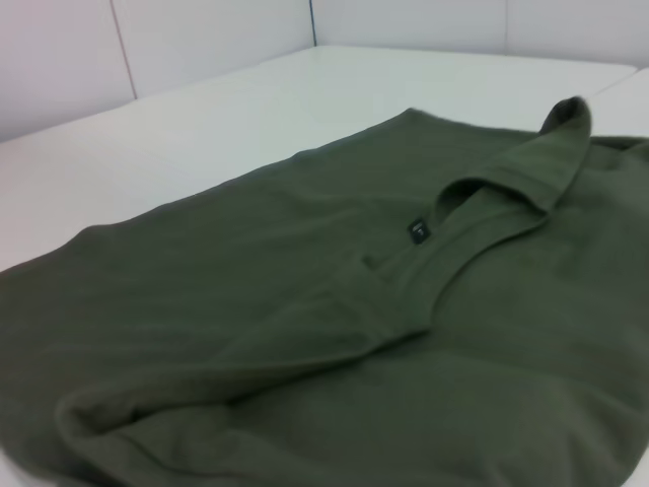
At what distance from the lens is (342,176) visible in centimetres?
56.9

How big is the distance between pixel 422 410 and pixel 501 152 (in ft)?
1.142

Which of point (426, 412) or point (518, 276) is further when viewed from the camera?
point (518, 276)

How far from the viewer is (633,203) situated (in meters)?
0.410

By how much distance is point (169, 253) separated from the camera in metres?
0.472

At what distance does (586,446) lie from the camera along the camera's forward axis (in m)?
0.259

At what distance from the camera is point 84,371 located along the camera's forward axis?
0.349 meters

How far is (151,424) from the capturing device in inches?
11.92

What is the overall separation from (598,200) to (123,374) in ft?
1.078

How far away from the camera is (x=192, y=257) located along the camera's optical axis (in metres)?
0.462

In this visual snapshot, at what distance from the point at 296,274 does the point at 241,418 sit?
0.450 feet

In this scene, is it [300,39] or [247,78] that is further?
[300,39]

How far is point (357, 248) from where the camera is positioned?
438 millimetres

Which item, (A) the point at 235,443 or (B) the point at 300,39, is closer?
(A) the point at 235,443

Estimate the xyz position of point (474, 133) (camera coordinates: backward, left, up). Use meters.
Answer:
(-0.630, -0.159, 0.116)

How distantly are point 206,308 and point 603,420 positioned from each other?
0.764 feet

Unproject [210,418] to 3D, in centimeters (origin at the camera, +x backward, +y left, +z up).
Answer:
(-30.2, 5.2, -8.3)
